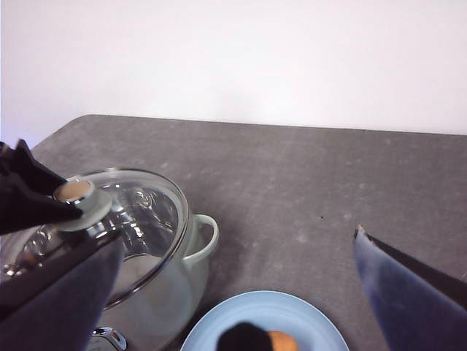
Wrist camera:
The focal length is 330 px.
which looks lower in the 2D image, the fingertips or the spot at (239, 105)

The fingertips.

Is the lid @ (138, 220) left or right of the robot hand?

Left.

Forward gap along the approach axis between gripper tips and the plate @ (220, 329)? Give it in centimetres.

20.4 cm.

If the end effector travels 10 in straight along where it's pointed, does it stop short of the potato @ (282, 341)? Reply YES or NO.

NO.

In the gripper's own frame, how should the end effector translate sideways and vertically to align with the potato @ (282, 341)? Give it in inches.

Right: 1.8 in / down: 8.7 in.

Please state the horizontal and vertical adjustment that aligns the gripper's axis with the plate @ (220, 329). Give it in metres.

Left: 0.024 m / down: 0.261 m.

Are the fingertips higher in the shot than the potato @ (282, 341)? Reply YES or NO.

YES.

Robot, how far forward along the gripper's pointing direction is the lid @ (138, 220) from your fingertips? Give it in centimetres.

32.9 cm.

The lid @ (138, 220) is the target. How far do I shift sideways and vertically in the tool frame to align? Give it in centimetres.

Left: 15.3 cm / down: 17.5 cm.

